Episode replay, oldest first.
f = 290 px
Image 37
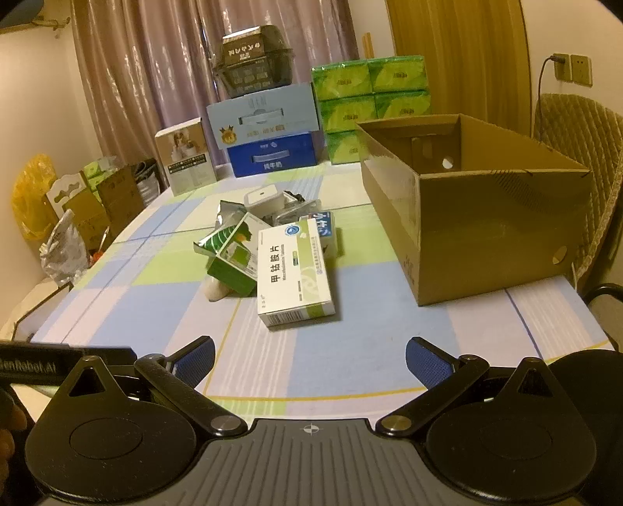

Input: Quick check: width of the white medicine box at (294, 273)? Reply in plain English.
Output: Probably around 0.072m.
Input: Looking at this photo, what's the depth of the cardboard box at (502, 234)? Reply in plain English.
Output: Roughly 0.222m from the viewpoint.
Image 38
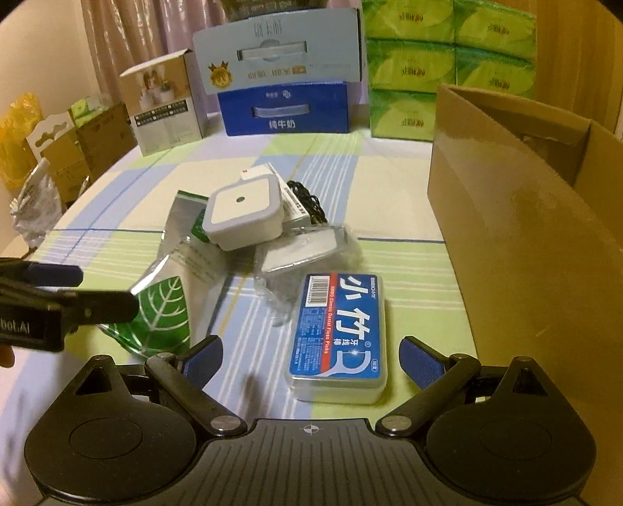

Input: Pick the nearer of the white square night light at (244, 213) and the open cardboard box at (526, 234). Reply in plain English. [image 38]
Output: The open cardboard box is nearer.
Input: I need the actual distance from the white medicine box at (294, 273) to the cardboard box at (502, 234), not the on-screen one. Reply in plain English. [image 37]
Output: Approximately 0.207m.
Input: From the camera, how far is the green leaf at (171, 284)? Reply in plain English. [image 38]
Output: Roughly 0.190m from the viewpoint.
